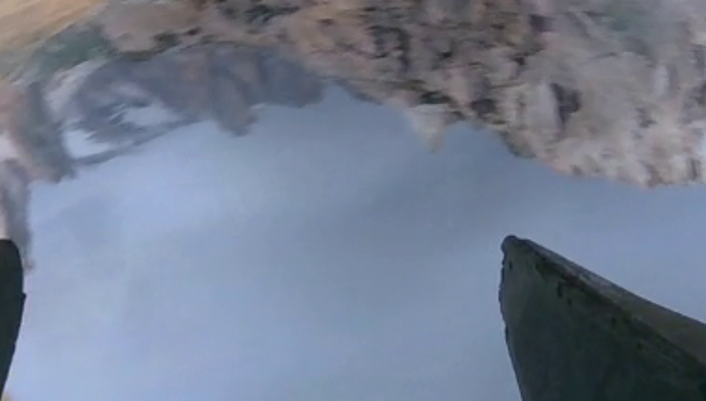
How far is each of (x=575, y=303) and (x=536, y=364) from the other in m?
0.021

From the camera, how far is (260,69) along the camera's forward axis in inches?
6.67

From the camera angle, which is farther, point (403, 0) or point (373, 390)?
point (373, 390)

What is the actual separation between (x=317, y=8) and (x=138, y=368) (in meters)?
0.111

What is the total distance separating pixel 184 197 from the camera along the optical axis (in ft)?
0.613

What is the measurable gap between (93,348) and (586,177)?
0.131 m

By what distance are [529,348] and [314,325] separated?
0.077m

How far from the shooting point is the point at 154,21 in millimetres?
164

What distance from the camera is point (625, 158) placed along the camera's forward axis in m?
0.177

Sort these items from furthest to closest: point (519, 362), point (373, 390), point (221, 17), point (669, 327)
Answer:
point (373, 390)
point (221, 17)
point (519, 362)
point (669, 327)

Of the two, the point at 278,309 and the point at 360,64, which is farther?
the point at 278,309

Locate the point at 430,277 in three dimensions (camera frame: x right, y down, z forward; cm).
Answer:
(1.8, 1.8, 19.5)

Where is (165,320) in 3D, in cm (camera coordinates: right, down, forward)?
(-4.8, 3.0, 20.6)

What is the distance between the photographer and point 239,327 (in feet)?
0.676

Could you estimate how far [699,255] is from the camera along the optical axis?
0.189 m

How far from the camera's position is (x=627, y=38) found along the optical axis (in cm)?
16.3

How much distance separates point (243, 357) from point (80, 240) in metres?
0.052

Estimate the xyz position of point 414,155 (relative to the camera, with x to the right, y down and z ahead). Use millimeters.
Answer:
(13, -10, 178)

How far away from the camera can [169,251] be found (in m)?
0.195

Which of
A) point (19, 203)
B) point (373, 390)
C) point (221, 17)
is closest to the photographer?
point (221, 17)

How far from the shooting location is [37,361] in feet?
0.710

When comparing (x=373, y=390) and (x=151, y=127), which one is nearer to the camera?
(x=151, y=127)
